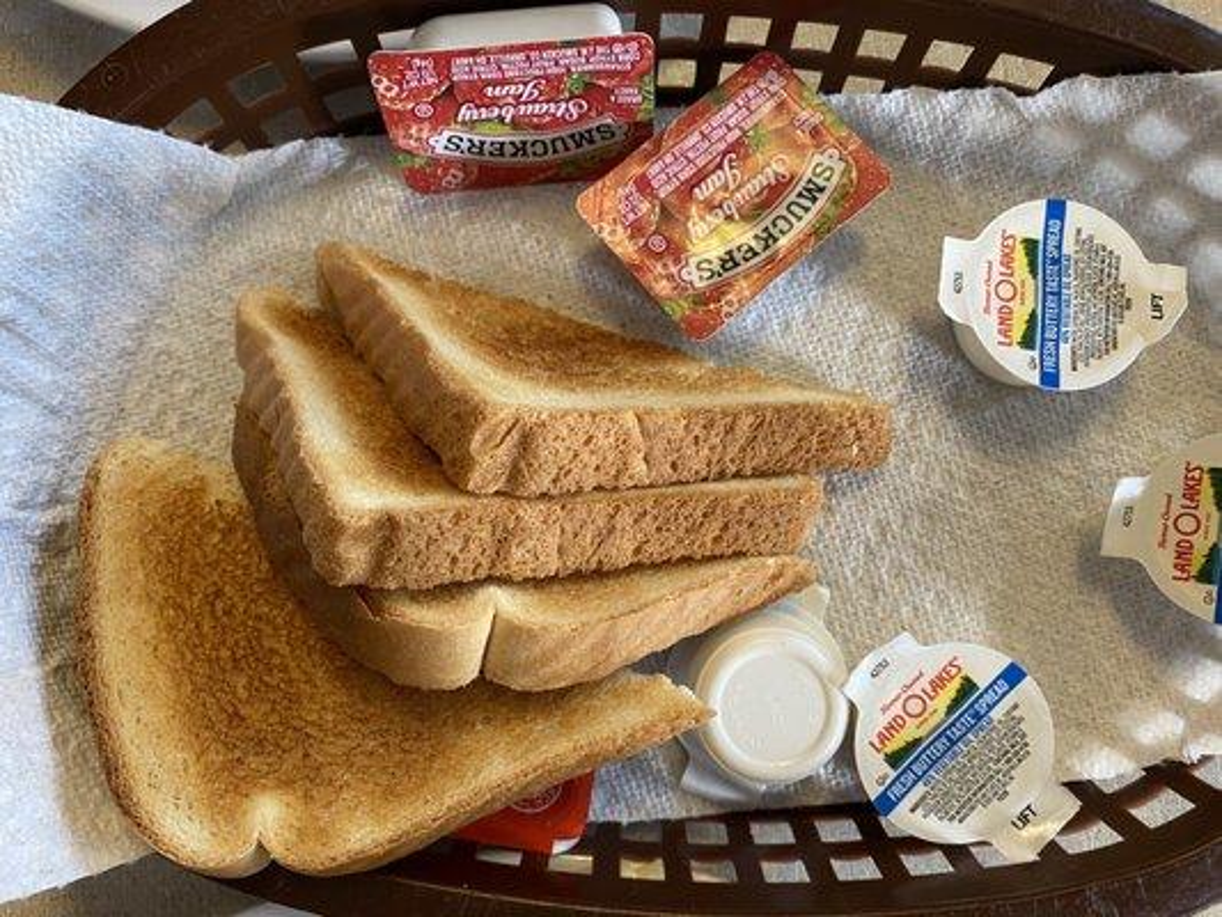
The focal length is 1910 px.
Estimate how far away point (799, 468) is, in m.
0.370
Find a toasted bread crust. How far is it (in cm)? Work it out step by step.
Pixel: (294, 698)
Endpoints: (79, 606), (633, 753)
Apparent span = sqrt((633 - 79)^2 + (753 - 606)^2) = 573 px
Physical span ≈ 10.8 cm
Distance from the camera = focal length * physical span / apparent span = 1910 * 10.8 / 573 = 36.0 cm
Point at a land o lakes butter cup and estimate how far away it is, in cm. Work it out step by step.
Pixel: (1058, 296)
Endpoints: (941, 287), (1186, 306)
Apparent span = sqrt((1186 - 941)^2 + (306 - 287)^2) = 246 px
Physical span ≈ 5.0 cm
Distance from the camera = focal length * physical span / apparent span = 1910 * 5.0 / 246 = 38.8 cm
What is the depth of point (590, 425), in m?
0.346
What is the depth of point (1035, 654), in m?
0.393
